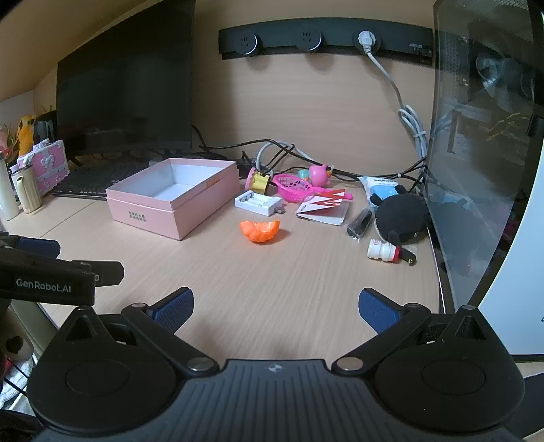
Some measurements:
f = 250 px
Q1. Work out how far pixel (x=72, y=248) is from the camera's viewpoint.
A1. Approx. 14.2 in.

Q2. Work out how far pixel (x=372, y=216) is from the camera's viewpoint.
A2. Approx. 17.0 in.

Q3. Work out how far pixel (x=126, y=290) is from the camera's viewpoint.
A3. Approx. 11.2 in.

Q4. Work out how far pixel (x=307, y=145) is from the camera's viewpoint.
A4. Approx. 22.4 in.

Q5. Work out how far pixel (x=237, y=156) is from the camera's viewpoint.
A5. Approx. 25.4 in.

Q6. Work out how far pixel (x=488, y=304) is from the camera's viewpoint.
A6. Approx. 5.5 in.

